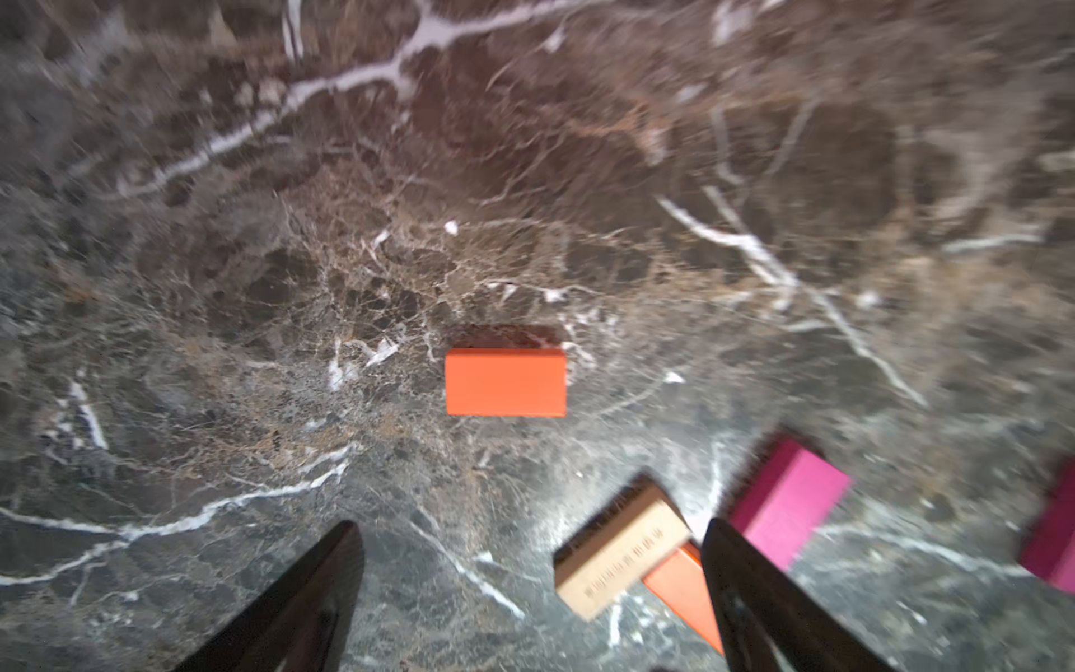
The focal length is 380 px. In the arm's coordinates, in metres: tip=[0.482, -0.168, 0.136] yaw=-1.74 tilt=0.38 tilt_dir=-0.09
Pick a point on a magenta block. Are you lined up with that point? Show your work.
Magenta block: at (800, 486)
Where the gripper would land: (534, 417)
Error right in the picture ≈ 0.132 m
Error up in the picture ≈ -0.033 m
Picture right, in the arm's axes = (cos(yaw), sin(yaw)) = (cos(-1.74), sin(-1.74)) = (-0.168, -0.986)
Picture up, in the arm's axes = (-sin(yaw), cos(yaw)) = (0.986, -0.168)
Move = error right × picture right + error up × picture up = 0.132 × (-0.168, -0.986) + (-0.033) × (0.986, -0.168) = (-0.055, -0.125) m
New position = tip + move = (0.482, -0.168) + (-0.055, -0.125) = (0.427, -0.293) m
Distance to move = √((-0.055)² + (-0.125)²) = 0.137 m
Lined up (within 0.02 m)? 0.137 ≥ 0.02, so no
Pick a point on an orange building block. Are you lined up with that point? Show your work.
Orange building block: at (498, 381)
Where the gripper would land: (534, 417)
Error right in the picture ≈ -0.017 m
Error up in the picture ≈ 0.016 m
Picture right, in the arm's axes = (cos(yaw), sin(yaw)) = (cos(-1.74), sin(-1.74)) = (-0.168, -0.986)
Picture up, in the arm's axes = (-sin(yaw), cos(yaw)) = (0.986, -0.168)
Move = error right × picture right + error up × picture up = -0.017 × (-0.168, -0.986) + 0.016 × (0.986, -0.168) = (0.019, 0.014) m
New position = tip + move = (0.482, -0.168) + (0.019, 0.014) = (0.501, -0.154) m
Distance to move = √(0.019² + 0.014²) = 0.024 m
Lined up (within 0.02 m)? 0.024 ≥ 0.02, so no
